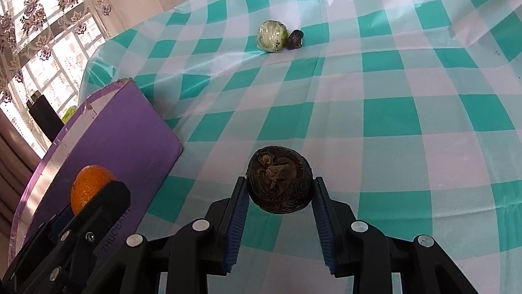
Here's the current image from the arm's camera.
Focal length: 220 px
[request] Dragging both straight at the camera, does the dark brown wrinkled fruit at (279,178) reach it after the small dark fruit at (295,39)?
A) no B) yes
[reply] A
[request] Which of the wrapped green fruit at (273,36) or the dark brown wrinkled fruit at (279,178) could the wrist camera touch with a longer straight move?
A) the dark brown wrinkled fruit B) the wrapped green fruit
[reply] B
